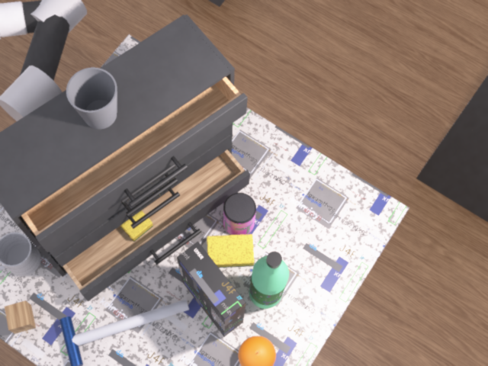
- How far does the camera sit from the box near x=211, y=289? Give it in feet. Return JSON.
- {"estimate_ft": 4.7}
- Between the point at x=198, y=155 and the cup near x=94, y=97, what's closest to the camera? Return JSON.
- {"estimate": "cup near x=94, y=97"}
- What depth does the camera see the point at x=84, y=33 at? Give it in feet. Return JSON.
- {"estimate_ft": 9.8}
- At what distance from the camera does the bottle near x=268, y=280 appear? Give it in feet. Return JSON.
- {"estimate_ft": 4.8}
